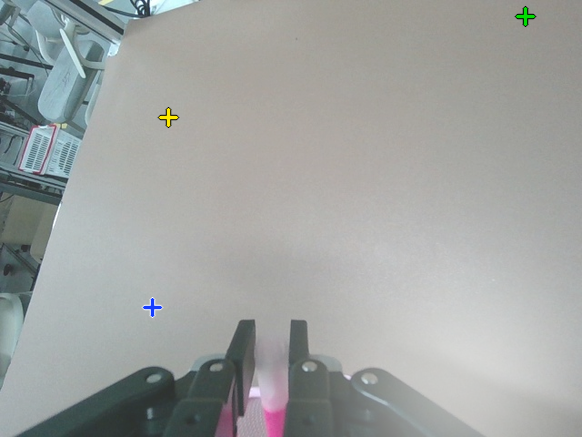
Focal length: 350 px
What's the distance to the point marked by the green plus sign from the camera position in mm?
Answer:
253mm
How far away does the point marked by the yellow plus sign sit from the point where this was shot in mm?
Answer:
505mm
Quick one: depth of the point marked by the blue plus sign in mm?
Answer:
425mm
